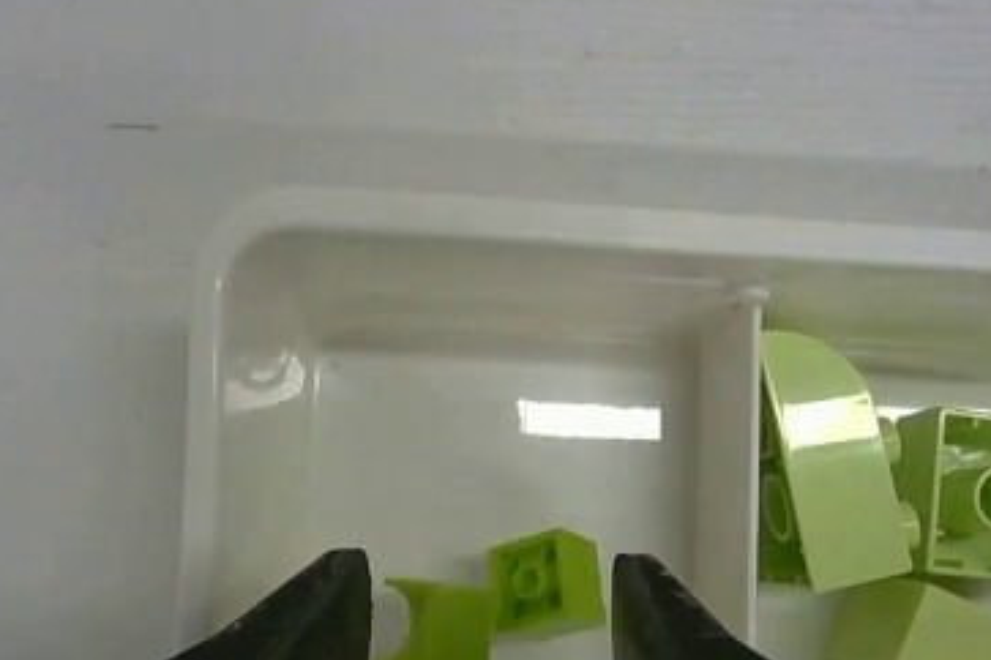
Which horizontal direction in the frame should the gripper slide to get away from the white tray at pixel (435, 377)?
Right
For the green brick at pixel (544, 574) to reach the white tray at pixel (435, 377), which vertical direction in the image does it need to move?
Up
Looking at this image, if the gripper moves 5 centimetres forward, will the fingertips travel beyond the green brick at pixel (544, 574)? Write 1 for yes and 0 for no.
1
Does a 4.2 centimetres forward stroke of the gripper carry the fingertips past the white tray at pixel (435, 377)? Write 1 for yes and 0 for no.
0
